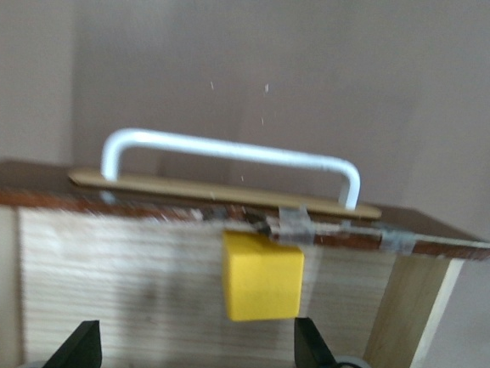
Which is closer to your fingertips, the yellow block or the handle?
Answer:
The yellow block.
